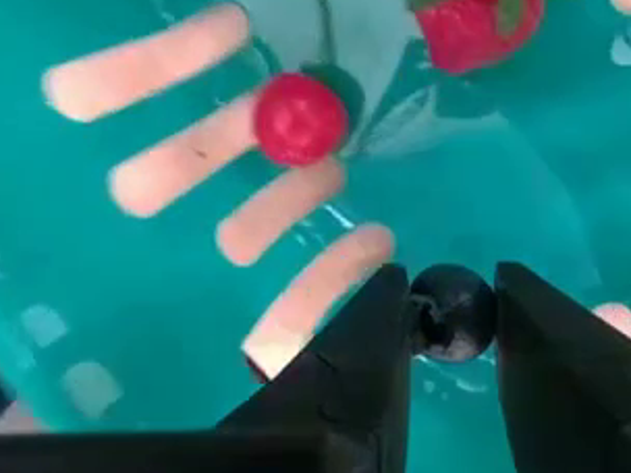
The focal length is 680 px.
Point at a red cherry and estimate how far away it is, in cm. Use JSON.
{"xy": [302, 115], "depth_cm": 18.2}
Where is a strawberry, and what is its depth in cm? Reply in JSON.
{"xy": [480, 17], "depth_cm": 15.6}
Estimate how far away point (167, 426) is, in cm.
14.3
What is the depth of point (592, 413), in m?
0.063
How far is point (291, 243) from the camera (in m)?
0.199
